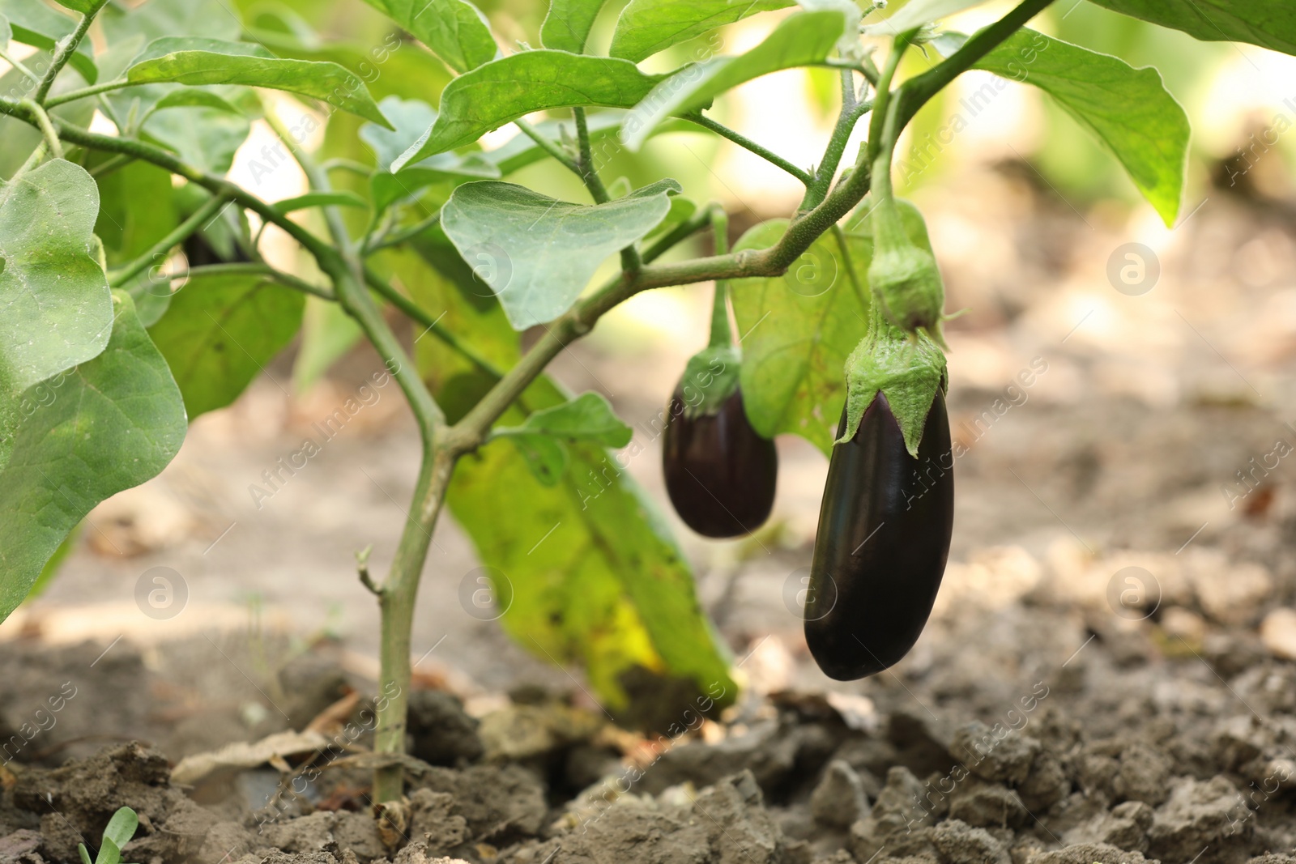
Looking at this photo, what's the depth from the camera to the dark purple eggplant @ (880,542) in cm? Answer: 49.9cm
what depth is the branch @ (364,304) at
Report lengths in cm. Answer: 62.4cm
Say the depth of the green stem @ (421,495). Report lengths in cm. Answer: 58.4cm
